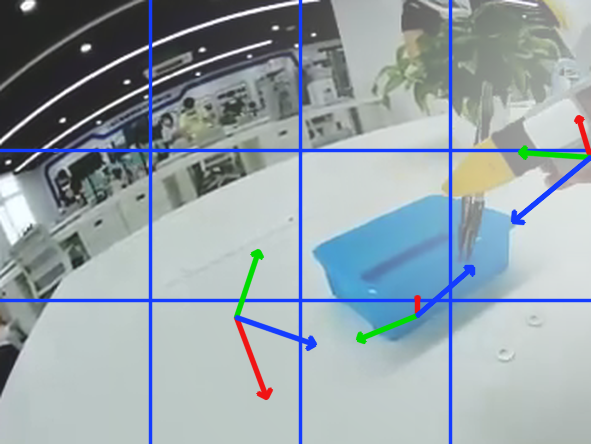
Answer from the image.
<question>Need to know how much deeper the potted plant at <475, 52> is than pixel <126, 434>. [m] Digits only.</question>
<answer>0.28</answer>
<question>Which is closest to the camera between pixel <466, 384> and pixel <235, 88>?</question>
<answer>pixel <466, 384></answer>
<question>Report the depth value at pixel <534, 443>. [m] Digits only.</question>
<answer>0.14</answer>
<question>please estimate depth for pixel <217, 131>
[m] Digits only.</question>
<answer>4.76</answer>
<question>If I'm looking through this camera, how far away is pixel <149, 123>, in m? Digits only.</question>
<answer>5.15</answer>
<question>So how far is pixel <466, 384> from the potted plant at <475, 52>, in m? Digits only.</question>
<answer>0.60</answer>
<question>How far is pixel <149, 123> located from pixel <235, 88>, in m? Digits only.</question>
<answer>1.43</answer>
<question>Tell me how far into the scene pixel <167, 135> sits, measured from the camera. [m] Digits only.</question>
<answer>5.25</answer>
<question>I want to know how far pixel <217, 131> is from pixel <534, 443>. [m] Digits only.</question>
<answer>4.99</answer>
